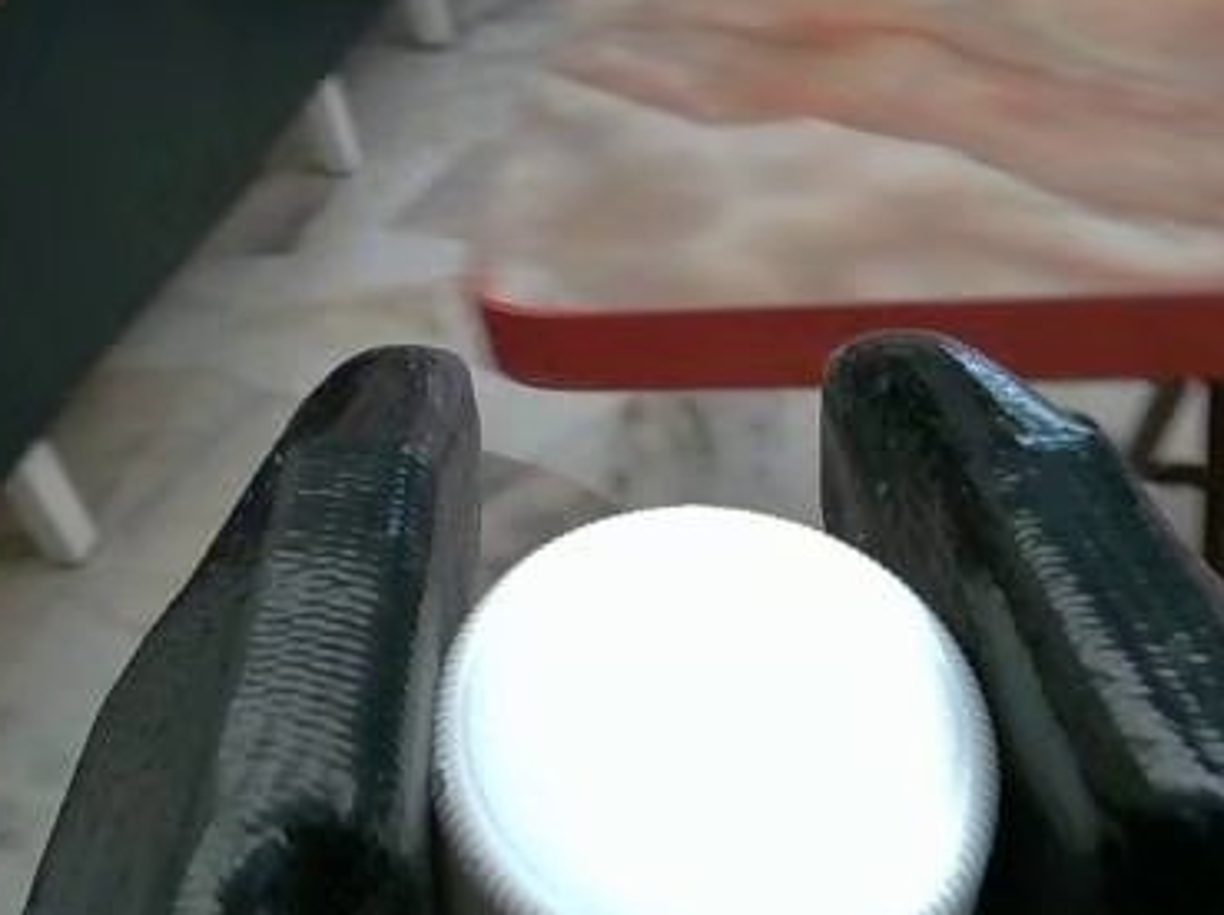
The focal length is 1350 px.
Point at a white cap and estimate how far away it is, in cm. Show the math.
Pixel: (711, 770)
Edge pixels: (439, 797), (996, 797)
Size in the image = 996 - 439 = 557 px
Physical size ≈ 2.6 cm
Depth = focal length * physical size / size in the image = 1350 * 2.6 / 557 = 6.3 cm
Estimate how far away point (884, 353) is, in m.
0.091
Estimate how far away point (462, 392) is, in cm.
8.7
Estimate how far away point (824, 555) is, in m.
0.073
